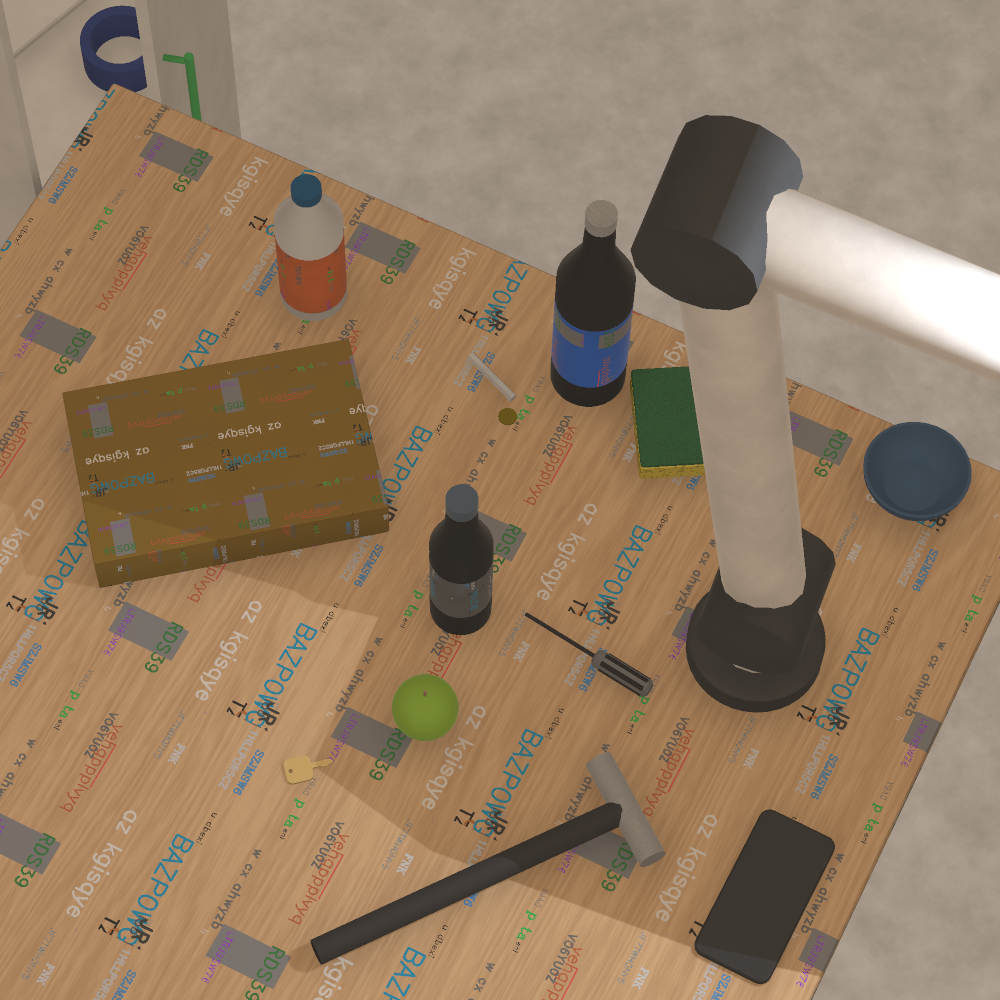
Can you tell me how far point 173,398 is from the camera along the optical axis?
3013mm

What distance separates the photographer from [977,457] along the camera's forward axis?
13.317 ft

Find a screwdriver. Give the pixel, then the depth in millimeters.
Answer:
[609,665], 2932 millimeters

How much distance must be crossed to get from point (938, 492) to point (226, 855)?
2.579 ft

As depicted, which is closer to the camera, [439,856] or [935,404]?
[439,856]

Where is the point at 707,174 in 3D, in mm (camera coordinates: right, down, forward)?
(154, -241, 2282)

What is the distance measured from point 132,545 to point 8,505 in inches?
6.21

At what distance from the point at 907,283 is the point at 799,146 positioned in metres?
2.012

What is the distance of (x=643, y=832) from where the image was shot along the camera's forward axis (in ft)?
9.340

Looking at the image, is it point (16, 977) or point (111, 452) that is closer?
point (16, 977)

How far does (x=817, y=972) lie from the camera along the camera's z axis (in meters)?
2.816

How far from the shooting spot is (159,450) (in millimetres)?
2986

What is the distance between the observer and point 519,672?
2947 mm

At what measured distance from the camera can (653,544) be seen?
9.878ft

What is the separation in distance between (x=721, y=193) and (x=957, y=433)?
6.098ft

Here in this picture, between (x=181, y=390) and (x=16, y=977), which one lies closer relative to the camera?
(x=16, y=977)

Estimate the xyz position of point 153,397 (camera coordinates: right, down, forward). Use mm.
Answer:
(-339, -100, 3013)

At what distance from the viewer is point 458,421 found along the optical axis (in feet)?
10.070
